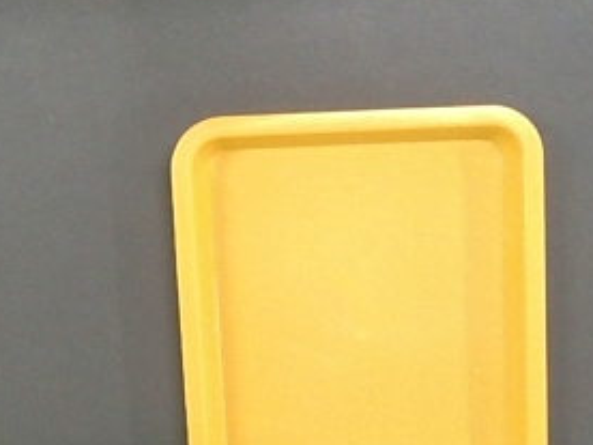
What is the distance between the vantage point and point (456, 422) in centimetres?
63.5

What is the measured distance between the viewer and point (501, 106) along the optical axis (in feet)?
1.941

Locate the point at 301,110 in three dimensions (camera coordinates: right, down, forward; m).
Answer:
(0.004, -0.082, 0.617)

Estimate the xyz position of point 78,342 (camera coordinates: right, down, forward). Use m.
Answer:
(-0.166, 0.092, 0.632)

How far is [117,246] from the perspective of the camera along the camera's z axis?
626 mm

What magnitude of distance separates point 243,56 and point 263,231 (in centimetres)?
12.9

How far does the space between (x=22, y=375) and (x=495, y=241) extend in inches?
14.71

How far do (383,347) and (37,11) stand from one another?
357 millimetres

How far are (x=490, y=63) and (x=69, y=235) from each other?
338mm

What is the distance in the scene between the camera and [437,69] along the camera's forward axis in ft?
2.017

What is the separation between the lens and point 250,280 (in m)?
0.626

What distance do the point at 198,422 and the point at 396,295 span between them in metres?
0.176

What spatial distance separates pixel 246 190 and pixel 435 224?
143mm

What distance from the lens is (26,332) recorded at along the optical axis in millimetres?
632

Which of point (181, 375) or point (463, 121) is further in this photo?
point (181, 375)

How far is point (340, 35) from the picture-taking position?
61.3 cm

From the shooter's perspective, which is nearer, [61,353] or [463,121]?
[463,121]

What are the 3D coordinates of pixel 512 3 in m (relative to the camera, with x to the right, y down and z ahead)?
(0.158, -0.160, 0.611)

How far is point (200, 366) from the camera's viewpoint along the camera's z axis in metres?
0.614

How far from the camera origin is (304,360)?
0.631 m
